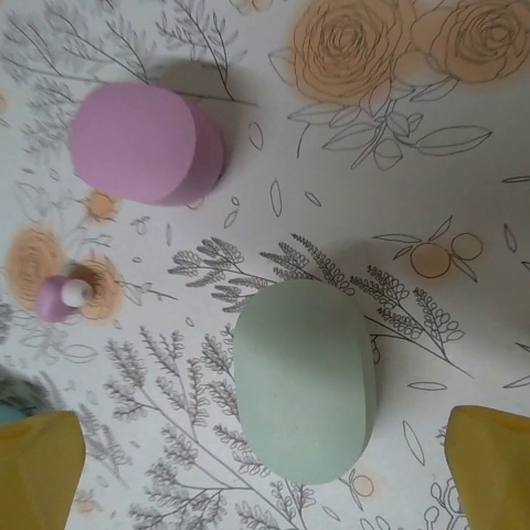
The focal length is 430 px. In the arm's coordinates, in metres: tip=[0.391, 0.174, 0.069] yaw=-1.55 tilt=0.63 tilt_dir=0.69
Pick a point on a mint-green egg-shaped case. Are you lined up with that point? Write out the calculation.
Mint-green egg-shaped case: pixel (303, 380)
Spot straight below the gripper: (308, 395)
Offset right in the picture ≈ -0.001 m
Offset up in the picture ≈ 0.004 m
Picture right, in the arm's axes = (cos(yaw), sin(yaw)) = (cos(-1.55), sin(-1.55)) = (0.021, -1.000)
Picture up, in the arm's axes = (-sin(yaw), cos(yaw)) = (1.000, 0.021)
Move = offset right × picture right + offset up × picture up = -0.001 × (0.021, -1.000) + 0.004 × (1.000, 0.021) = (0.004, 0.001) m
Target = tip + move = (0.391, 0.174) + (0.004, 0.001) = (0.395, 0.175) m
Distance to move = √(0.004² + 0.001²) = 0.004 m
Lined up (within 0.02 m)? 0.004 < 0.02, so yes
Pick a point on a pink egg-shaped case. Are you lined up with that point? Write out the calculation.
Pink egg-shaped case: pixel (145, 144)
Spot straight below the gripper: (308, 395)
Offset right in the picture ≈ -0.056 m
Offset up in the picture ≈ 0.080 m
Picture right, in the arm's axes = (cos(yaw), sin(yaw)) = (cos(-1.55), sin(-1.55)) = (0.021, -1.000)
Picture up, in the arm's axes = (-sin(yaw), cos(yaw)) = (1.000, 0.021)
Move = offset right × picture right + offset up × picture up = -0.056 × (0.021, -1.000) + 0.080 × (1.000, 0.021) = (0.079, 0.058) m
Target = tip + move = (0.391, 0.174) + (0.079, 0.058) = (0.470, 0.232) m
Distance to move = √(0.079² + 0.058²) = 0.098 m
Lined up (within 0.02 m)? 0.098 ≥ 0.02, so no
